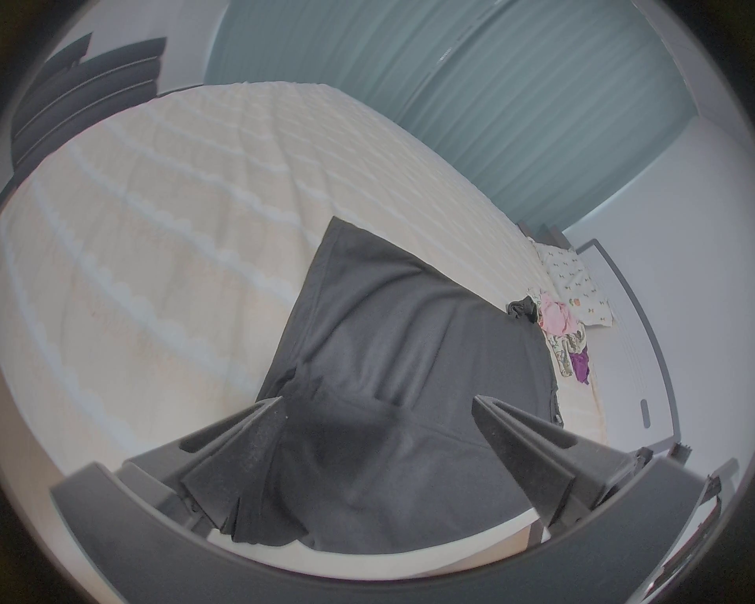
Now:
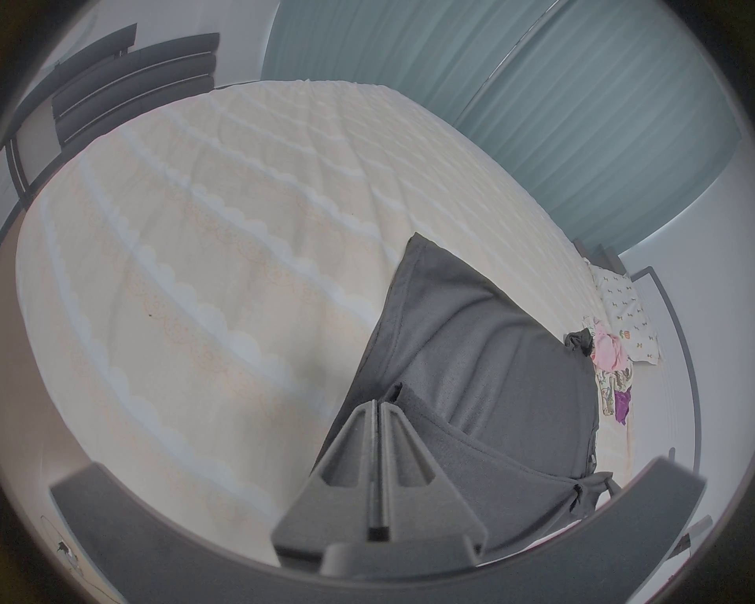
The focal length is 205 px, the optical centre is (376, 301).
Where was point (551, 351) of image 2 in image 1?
[491, 319]
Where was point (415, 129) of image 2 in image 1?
[350, 124]
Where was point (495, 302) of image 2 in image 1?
[424, 277]
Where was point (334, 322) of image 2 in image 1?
[254, 304]
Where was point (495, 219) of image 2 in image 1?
[428, 203]
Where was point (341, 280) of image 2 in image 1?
[261, 266]
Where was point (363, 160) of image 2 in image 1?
[291, 155]
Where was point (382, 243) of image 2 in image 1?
[303, 230]
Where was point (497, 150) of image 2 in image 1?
[438, 142]
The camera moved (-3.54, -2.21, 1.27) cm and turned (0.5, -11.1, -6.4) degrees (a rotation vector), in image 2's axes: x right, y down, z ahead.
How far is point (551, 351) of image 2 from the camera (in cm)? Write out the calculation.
Match in image 1: (491, 319)
Lens distortion: too large to triangulate
Depth by eye ~ 27.7 cm
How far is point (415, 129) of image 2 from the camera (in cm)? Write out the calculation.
Match in image 1: (350, 124)
Lens distortion: too large to triangulate
Depth by eye ~ 47.4 cm
